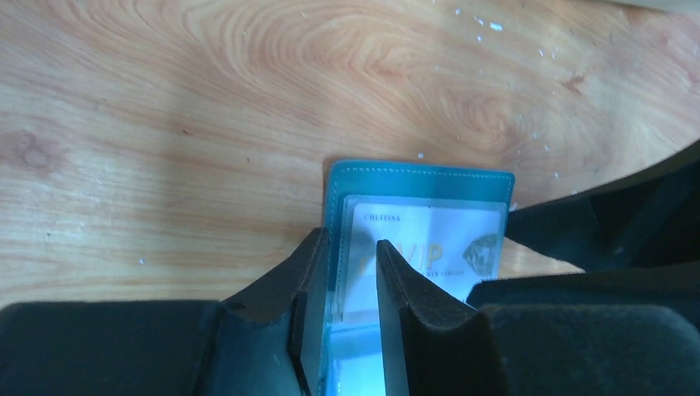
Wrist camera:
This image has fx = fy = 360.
Q: To back off from the whitish VIP card at column 446, row 234, should the gripper head left or right in the camera's view?
Options: right | left
A: left
Q: If the gripper pulled the whitish VIP card at column 446, row 234 sideways toward itself, which way would the whitish VIP card at column 446, row 234 slide, left or right, from the camera's view?
Options: right | left
A: left
